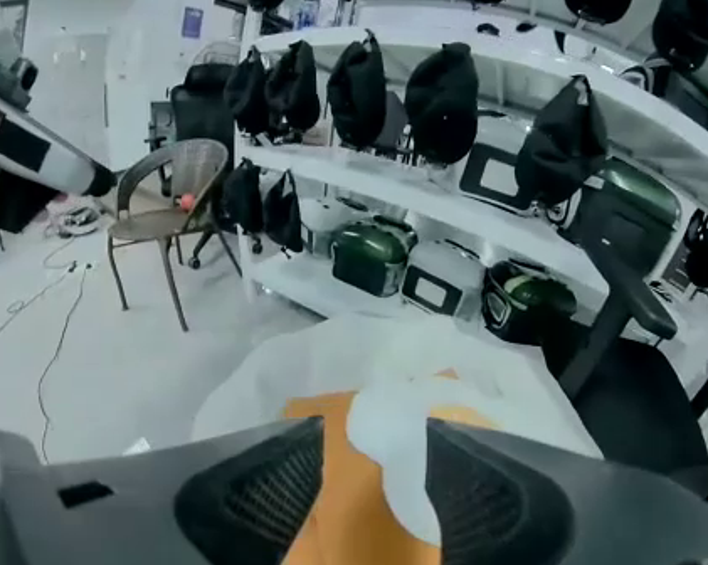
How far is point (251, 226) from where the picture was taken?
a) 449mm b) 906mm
b
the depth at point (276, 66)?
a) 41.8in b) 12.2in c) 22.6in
c
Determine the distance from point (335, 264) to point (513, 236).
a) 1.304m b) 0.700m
b
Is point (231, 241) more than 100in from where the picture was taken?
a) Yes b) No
b
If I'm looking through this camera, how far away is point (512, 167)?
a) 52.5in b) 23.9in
b
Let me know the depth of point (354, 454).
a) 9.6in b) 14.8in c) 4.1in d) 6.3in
b
